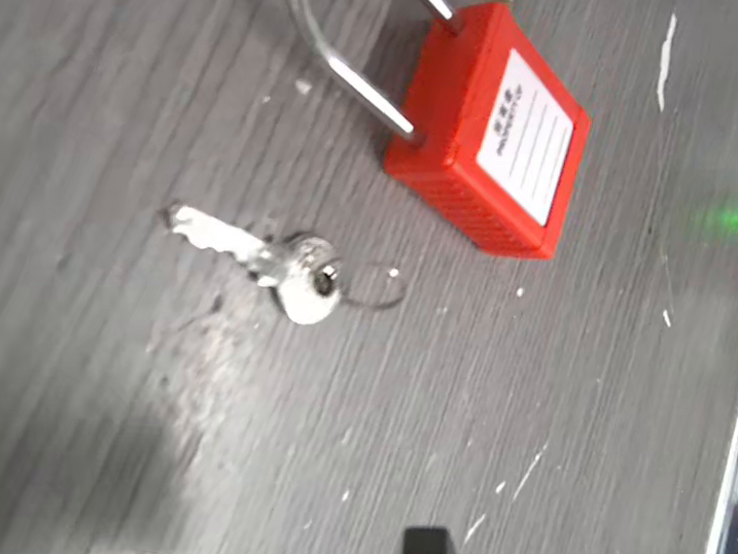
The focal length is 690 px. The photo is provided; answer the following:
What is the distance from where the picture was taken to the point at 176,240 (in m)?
0.123

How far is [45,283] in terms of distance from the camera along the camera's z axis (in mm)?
109

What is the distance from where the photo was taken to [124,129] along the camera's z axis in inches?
4.54

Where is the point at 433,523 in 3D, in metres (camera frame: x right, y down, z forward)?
(0.017, 0.058, 0.174)

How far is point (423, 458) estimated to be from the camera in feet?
0.558

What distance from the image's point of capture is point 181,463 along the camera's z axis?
125mm

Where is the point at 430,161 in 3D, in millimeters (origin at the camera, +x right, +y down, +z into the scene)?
(14, -23, 144)

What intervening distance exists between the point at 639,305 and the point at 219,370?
17.0cm

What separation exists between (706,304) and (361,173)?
7.98 inches

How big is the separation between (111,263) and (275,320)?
0.034m

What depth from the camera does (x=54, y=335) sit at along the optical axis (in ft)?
0.361

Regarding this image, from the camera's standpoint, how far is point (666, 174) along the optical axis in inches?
9.94

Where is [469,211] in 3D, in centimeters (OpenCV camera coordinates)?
(2.4, -1.4, 15.6)

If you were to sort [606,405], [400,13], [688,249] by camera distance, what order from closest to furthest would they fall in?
[400,13]
[606,405]
[688,249]

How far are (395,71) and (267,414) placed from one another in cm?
7.5

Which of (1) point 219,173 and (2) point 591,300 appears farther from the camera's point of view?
(2) point 591,300

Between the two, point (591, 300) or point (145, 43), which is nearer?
point (145, 43)

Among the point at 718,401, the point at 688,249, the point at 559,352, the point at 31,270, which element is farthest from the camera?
the point at 718,401

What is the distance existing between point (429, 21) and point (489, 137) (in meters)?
0.034

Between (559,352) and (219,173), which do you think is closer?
(219,173)

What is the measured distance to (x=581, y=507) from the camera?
0.224 m

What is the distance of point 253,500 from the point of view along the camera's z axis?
0.448 feet

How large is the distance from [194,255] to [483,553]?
11.7cm
